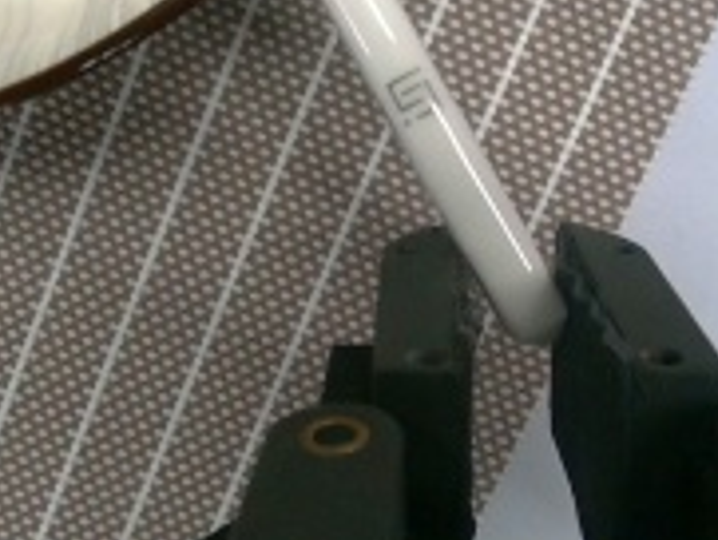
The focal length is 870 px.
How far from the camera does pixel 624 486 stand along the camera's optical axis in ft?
0.243

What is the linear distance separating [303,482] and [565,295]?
0.131 feet

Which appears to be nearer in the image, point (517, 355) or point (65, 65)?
point (65, 65)

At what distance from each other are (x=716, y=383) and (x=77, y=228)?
3.91 inches

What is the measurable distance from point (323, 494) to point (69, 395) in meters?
0.087

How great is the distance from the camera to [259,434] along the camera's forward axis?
0.456 feet

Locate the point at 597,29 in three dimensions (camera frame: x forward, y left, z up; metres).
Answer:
(0.123, -0.035, 0.035)

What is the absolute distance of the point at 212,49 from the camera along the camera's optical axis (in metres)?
0.129

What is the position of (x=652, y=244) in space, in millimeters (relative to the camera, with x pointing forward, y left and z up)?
(128, -45, 4)

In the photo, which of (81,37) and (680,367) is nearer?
(680,367)

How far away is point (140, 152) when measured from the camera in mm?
133

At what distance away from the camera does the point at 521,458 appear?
0.136 metres

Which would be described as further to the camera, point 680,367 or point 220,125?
point 220,125

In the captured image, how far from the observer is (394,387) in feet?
0.245

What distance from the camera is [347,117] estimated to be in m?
0.129

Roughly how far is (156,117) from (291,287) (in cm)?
3.3

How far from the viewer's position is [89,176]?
13.5 centimetres

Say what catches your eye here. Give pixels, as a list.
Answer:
- white chopstick (386,53)
